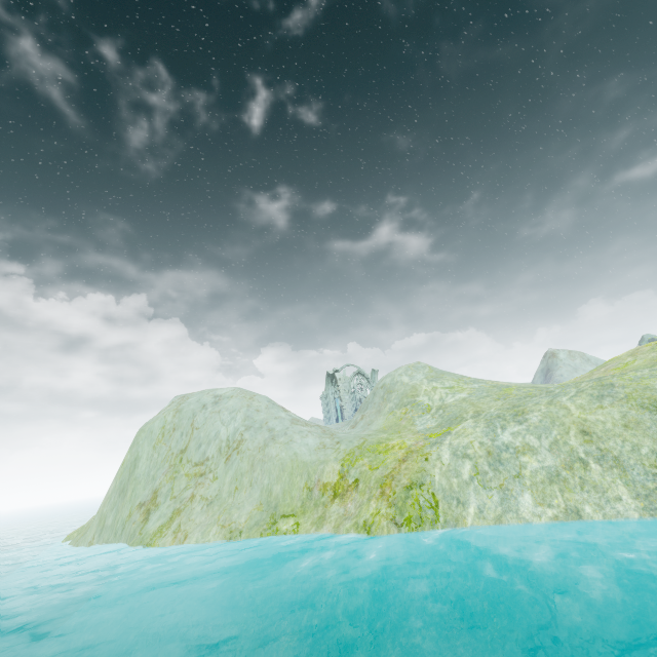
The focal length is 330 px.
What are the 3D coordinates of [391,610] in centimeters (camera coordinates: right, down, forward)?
(169, 755, 880)

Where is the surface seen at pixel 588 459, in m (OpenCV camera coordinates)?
(7.93, 3.99, 10.02)

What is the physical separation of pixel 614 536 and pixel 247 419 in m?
16.3

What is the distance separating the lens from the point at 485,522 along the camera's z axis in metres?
9.87

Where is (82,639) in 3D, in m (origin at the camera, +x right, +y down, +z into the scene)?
(-8.36, 10.56, 11.17)

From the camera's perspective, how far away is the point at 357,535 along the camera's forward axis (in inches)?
437

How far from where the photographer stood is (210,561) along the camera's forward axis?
12.5 m

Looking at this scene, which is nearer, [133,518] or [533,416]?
[533,416]

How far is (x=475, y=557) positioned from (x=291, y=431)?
1063cm

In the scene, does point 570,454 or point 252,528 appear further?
point 252,528

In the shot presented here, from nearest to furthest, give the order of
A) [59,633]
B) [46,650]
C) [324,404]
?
[46,650] < [59,633] < [324,404]

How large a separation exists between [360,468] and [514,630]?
7043 mm

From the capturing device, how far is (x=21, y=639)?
12.9 meters

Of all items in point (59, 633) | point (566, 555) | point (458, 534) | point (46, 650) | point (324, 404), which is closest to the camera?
point (566, 555)

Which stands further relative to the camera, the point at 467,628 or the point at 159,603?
the point at 159,603

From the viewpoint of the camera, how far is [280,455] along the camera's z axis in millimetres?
16141

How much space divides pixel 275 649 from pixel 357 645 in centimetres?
234

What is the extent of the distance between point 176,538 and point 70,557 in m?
8.27

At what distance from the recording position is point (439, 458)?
12.2 meters

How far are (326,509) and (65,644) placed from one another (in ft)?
31.9

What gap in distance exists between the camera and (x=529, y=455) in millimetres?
10945

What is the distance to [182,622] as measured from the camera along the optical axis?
10.2m

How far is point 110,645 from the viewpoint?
1045 centimetres
